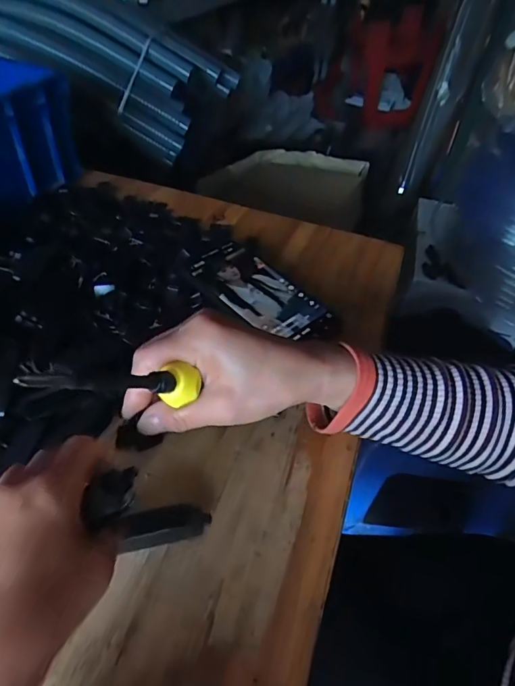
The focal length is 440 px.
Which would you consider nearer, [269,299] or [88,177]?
[269,299]

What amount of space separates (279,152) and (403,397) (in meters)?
1.002

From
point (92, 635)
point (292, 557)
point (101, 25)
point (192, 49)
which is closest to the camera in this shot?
point (92, 635)

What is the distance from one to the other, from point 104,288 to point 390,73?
236.7cm

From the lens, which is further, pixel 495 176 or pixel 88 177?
pixel 495 176

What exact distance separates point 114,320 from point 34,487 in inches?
8.23

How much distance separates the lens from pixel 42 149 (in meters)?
0.533

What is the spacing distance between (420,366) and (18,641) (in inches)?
10.48

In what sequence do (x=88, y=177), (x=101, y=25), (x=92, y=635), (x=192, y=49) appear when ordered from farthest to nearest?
(x=192, y=49)
(x=101, y=25)
(x=88, y=177)
(x=92, y=635)

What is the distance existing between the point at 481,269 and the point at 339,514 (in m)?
0.722

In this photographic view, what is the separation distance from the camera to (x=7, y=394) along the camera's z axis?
0.319 metres

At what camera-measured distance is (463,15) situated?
3.042 feet

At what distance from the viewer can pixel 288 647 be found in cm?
24.7

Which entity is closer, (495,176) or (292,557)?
(292,557)

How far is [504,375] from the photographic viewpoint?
0.326m

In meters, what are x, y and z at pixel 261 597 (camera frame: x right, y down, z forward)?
(0.003, 0.151, 0.262)

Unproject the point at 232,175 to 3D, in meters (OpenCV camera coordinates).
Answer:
(-0.064, -0.431, 1.136)

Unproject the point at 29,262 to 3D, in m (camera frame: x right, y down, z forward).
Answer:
(-0.214, -0.075, 0.414)

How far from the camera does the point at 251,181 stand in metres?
1.150

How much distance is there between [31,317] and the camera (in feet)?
1.162

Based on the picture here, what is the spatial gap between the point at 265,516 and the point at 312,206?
102.0 centimetres

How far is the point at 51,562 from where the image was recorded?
189 millimetres

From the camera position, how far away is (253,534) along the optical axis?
285 millimetres
